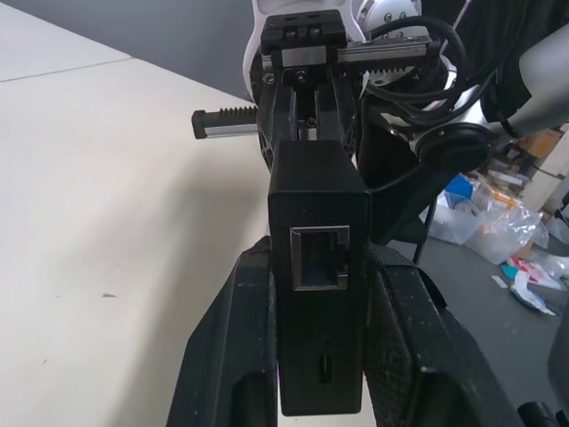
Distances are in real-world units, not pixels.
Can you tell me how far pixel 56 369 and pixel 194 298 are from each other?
0.07m

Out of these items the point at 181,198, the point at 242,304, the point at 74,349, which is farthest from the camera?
the point at 181,198

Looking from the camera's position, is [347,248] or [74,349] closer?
[347,248]

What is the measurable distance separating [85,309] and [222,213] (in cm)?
12.9

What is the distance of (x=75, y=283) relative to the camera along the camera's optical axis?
0.19 metres

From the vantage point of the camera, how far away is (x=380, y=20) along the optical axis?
27.7 centimetres

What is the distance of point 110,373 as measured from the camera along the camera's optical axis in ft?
0.52

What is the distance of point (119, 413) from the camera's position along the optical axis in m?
0.15

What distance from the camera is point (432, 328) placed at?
62 mm

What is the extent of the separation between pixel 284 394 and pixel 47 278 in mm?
153

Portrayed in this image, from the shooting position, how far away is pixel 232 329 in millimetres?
63

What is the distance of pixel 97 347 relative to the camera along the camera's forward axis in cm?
16.6

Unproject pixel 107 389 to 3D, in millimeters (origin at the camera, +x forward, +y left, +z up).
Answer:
(152, 71, -71)

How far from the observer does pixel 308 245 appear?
7.8 cm

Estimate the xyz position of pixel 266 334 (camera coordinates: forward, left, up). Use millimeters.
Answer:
(62, 3, -20)

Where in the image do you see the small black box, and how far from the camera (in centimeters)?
(319, 276), 7.9 centimeters

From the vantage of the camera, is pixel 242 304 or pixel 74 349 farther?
pixel 74 349

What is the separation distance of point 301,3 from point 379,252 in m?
0.15
